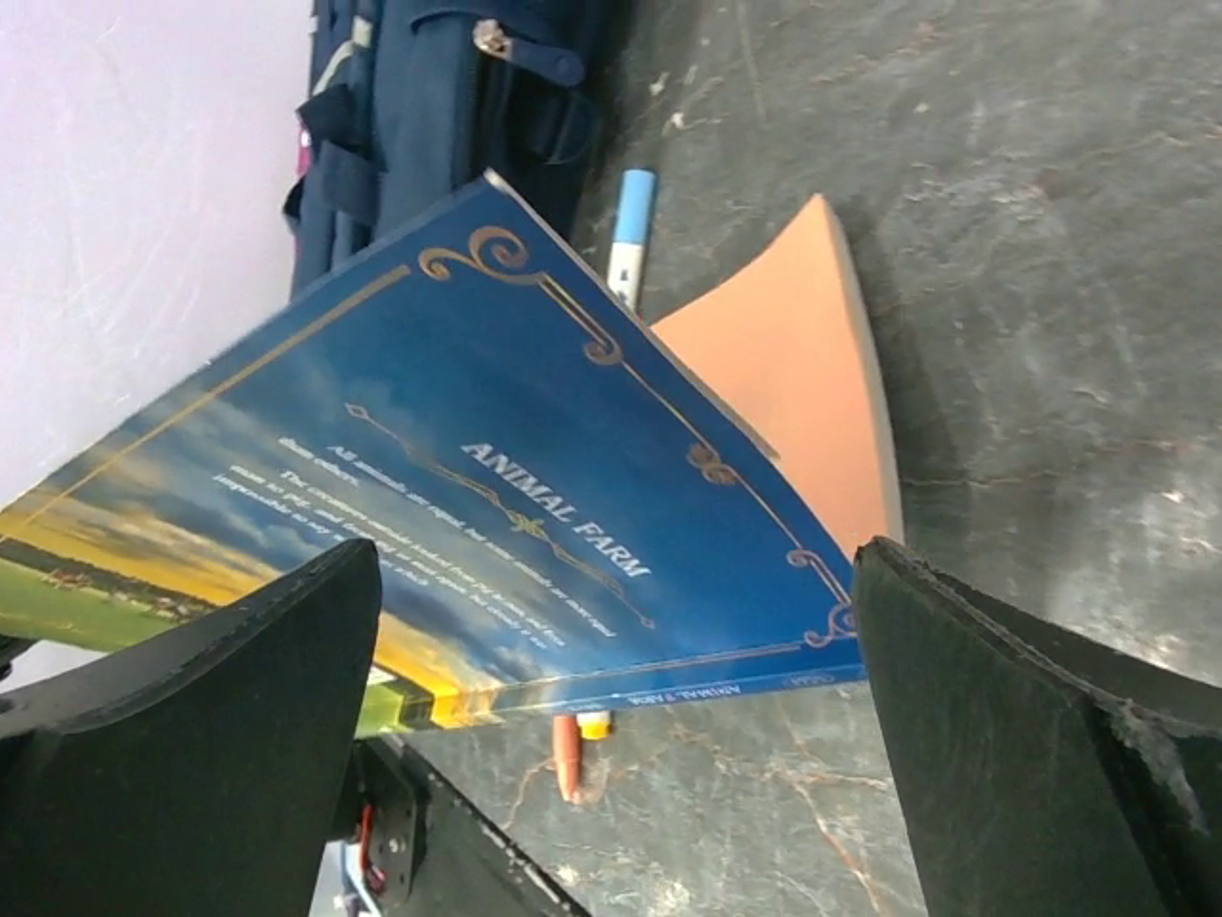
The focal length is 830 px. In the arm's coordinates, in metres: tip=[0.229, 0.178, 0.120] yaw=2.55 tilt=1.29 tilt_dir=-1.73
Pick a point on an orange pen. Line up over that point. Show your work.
Orange pen: pixel (564, 734)
Where the gripper would land: (974, 568)
Error right in the picture ≈ -0.193 m
Error up in the picture ≈ -0.064 m
Picture right, in the arm's axes = (cos(yaw), sin(yaw)) = (cos(2.55), sin(2.55)) = (-0.830, 0.558)
Picture up, in the arm's axes = (-sin(yaw), cos(yaw)) = (-0.558, -0.830)
Move = error right * picture right + error up * picture up = -0.193 * (-0.830, 0.558) + (-0.064) * (-0.558, -0.830) = (0.196, -0.055) m
Target = tip + move = (0.229, 0.178) + (0.196, -0.055) = (0.425, 0.123) m
Length of the move = sqrt(0.196^2 + (-0.055)^2) = 0.204 m
Lined up to begin with (within 0.02 m)? 0.204 >= 0.02, so no
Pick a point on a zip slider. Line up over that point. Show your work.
Zip slider: pixel (552, 62)
Where the gripper would land: (974, 568)
Error right in the picture ≈ -0.124 m
Error up in the picture ≈ 0.194 m
Picture right, in the arm's axes = (cos(yaw), sin(yaw)) = (cos(2.55), sin(2.55)) = (-0.830, 0.558)
Picture up, in the arm's axes = (-sin(yaw), cos(yaw)) = (-0.558, -0.830)
Move = error right * picture right + error up * picture up = -0.124 * (-0.830, 0.558) + 0.194 * (-0.558, -0.830) = (-0.005, -0.230) m
Target = tip + move = (0.229, 0.178) + (-0.005, -0.230) = (0.224, -0.052) m
Length of the move = sqrt((-0.005)^2 + (-0.230)^2) = 0.230 m
Lined up to begin with (within 0.02 m)? 0.230 >= 0.02, so no
